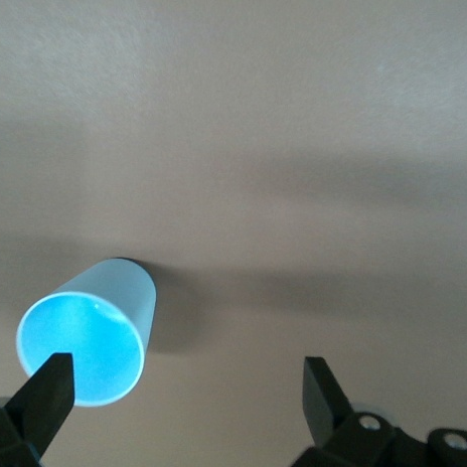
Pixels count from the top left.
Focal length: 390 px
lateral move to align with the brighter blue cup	80 millimetres to the left
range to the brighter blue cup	300 millimetres
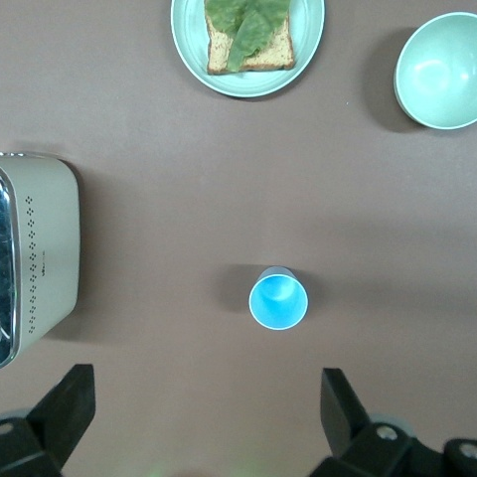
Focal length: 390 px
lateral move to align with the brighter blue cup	81 millimetres to the right
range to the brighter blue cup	582 millimetres
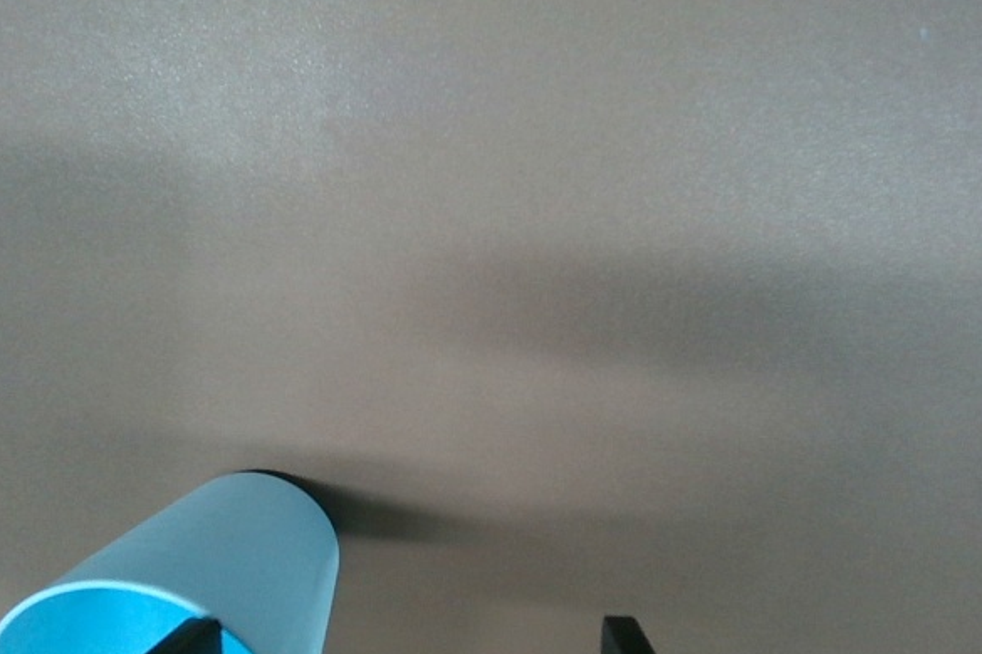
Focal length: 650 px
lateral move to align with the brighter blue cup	43 millimetres to the left
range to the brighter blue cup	167 millimetres
